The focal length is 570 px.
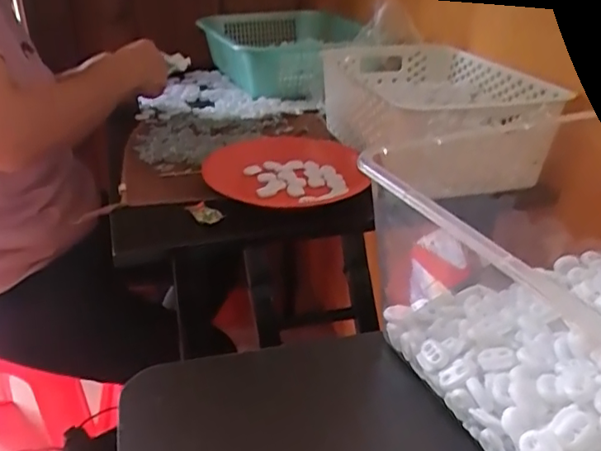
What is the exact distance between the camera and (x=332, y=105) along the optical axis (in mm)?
891

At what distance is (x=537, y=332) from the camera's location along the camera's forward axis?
0.39m

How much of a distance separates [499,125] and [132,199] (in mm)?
411

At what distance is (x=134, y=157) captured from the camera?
0.75 meters

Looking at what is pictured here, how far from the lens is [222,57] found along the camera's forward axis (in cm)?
115.0

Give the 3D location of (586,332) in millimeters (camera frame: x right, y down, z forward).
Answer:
(175, 66, 359)

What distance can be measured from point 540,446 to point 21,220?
72.4cm

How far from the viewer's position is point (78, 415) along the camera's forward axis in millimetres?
981

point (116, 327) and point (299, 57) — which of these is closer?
point (116, 327)

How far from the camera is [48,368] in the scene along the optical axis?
83.9cm

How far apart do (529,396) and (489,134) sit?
0.36 meters

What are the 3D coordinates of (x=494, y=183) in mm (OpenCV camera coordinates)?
(224, -49, 674)

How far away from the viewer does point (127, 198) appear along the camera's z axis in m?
0.65

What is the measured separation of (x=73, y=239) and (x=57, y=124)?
0.17 m

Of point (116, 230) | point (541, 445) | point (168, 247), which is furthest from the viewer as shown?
point (116, 230)

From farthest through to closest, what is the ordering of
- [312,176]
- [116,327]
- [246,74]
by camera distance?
[246,74], [116,327], [312,176]

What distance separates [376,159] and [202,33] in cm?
107.7

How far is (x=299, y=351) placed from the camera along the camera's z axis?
16.15 inches

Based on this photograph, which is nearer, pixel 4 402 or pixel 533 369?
pixel 533 369

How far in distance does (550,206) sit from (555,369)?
38.2 centimetres

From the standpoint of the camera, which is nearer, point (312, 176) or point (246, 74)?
point (312, 176)

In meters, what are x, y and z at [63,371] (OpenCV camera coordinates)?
(-0.360, 0.222, 0.844)

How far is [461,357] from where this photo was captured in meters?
0.38
